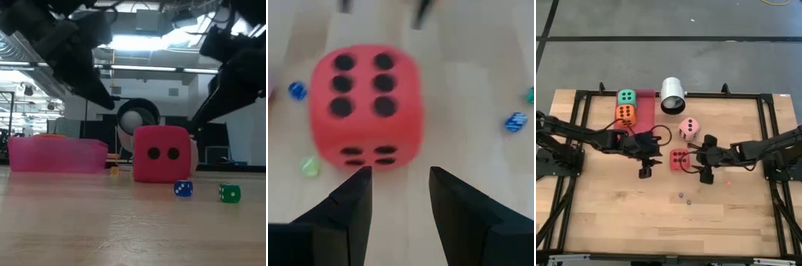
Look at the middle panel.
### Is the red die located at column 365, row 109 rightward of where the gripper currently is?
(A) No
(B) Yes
A

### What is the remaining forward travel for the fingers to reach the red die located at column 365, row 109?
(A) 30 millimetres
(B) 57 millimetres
B

